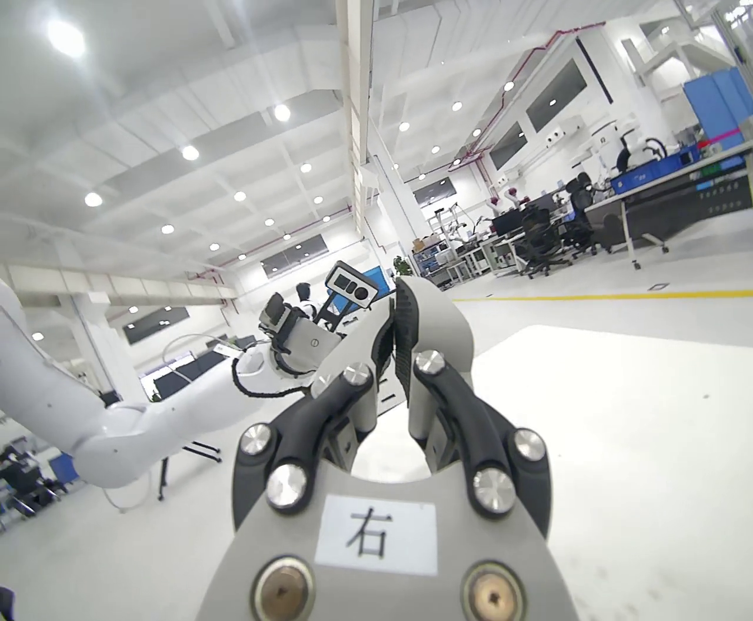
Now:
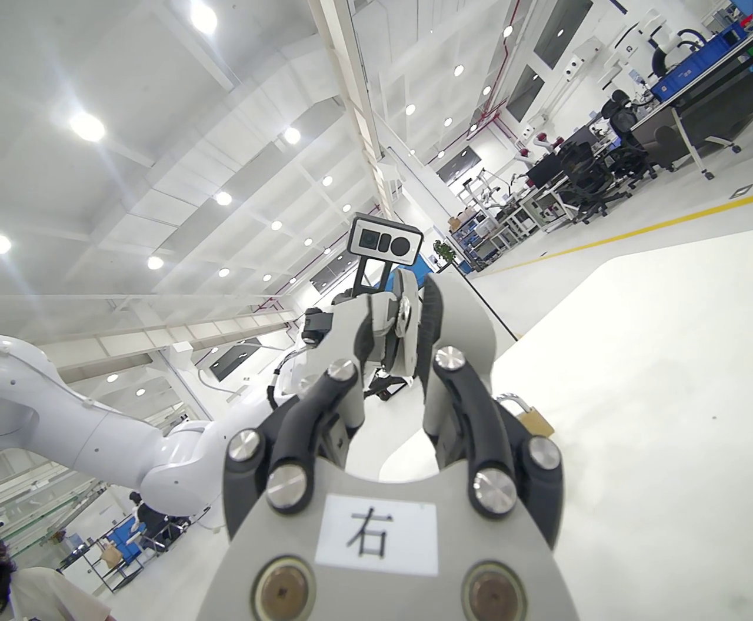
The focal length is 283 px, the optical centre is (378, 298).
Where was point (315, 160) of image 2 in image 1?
[298, 144]
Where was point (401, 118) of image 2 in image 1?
[393, 132]
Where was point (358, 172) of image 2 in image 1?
[339, 168]
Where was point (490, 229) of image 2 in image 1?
[449, 259]
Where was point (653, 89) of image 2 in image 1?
[613, 180]
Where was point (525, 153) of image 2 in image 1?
[494, 201]
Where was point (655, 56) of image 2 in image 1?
[622, 153]
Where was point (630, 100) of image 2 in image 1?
[592, 183]
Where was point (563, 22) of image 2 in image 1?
[557, 94]
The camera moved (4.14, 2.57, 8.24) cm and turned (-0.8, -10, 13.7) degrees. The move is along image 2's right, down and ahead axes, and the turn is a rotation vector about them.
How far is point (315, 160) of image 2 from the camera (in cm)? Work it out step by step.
In image 1: (298, 144)
Lens distortion: small
Corrected for the turn = (298, 144) rotated by (0.8, 10, -13.7) degrees = (316, 162)
Parallax in y = 162 - 160 = 2 px, too small to triangulate
Estimated depth ≈ 433.2 cm
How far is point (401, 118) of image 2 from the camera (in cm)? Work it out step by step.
In image 1: (393, 132)
Lens distortion: small
Corrected for the turn = (393, 132) rotated by (0.8, 10, -13.7) degrees = (402, 120)
Parallax in y = 120 - 118 = 2 px, too small to triangulate
Estimated depth ≈ 464.5 cm
